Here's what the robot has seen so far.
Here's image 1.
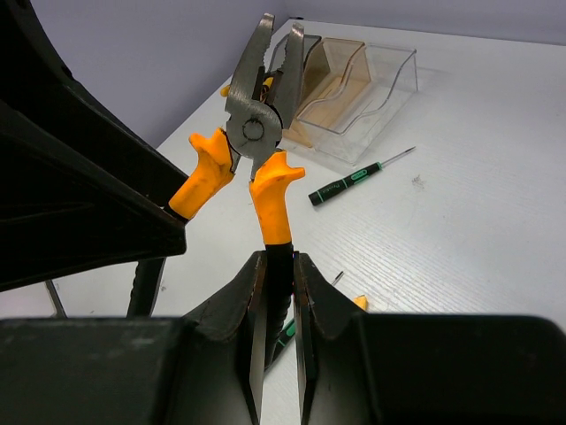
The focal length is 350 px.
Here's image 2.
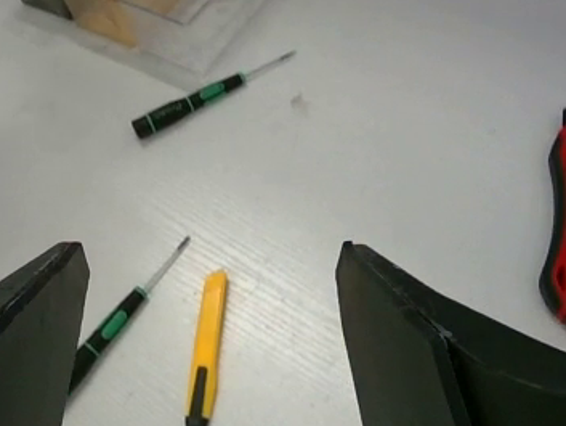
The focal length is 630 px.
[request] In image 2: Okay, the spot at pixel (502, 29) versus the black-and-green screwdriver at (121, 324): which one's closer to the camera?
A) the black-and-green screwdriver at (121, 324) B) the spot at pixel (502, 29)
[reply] A
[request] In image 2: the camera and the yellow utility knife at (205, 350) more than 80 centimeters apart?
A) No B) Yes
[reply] A
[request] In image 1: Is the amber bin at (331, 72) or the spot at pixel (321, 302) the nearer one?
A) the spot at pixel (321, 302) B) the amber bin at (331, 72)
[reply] A
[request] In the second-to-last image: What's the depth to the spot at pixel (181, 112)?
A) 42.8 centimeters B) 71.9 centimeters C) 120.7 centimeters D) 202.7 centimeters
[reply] B
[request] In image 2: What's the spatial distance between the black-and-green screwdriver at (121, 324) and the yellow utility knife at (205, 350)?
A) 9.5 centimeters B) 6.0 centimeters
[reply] B
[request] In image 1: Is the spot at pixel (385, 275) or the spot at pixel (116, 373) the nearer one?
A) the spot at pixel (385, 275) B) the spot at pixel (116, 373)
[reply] B
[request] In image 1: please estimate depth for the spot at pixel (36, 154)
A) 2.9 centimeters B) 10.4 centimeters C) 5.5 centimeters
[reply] B
